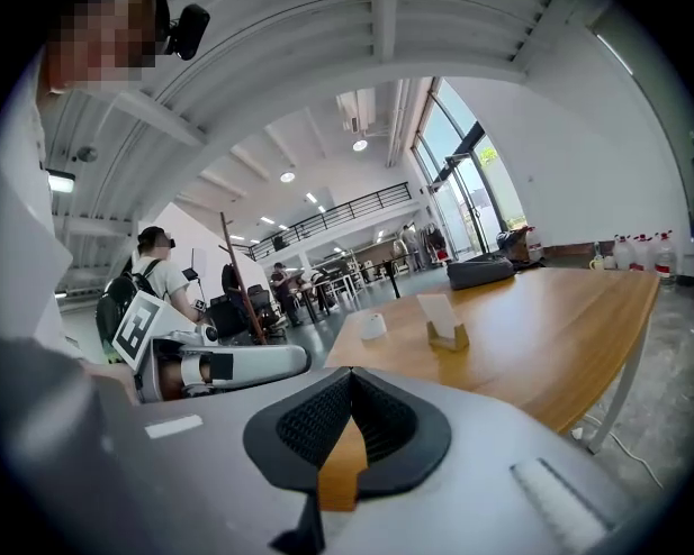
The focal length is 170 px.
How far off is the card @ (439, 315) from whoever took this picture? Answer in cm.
roughly 36.7 centimeters

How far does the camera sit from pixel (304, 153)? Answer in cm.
roughly 524.1 centimeters

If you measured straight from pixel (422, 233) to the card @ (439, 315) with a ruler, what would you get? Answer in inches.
roughly 245.4 inches

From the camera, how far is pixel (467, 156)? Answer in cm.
roughly 282.0 centimeters

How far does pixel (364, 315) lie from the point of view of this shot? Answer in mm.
roughly 965 millimeters

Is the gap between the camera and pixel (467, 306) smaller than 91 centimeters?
yes

